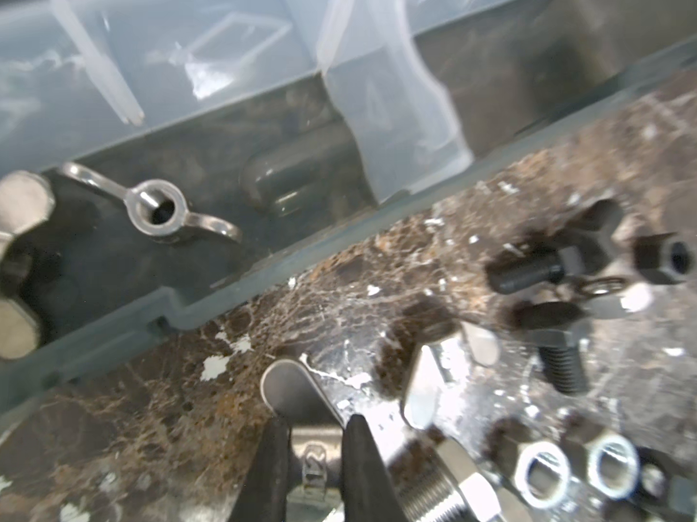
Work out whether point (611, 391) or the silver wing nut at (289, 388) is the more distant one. point (611, 391)
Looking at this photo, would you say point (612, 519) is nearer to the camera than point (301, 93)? no
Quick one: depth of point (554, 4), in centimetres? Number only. 17.1
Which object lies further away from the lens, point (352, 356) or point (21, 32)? point (352, 356)
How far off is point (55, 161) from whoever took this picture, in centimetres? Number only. 9.6
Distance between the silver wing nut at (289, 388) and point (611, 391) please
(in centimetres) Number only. 15.9
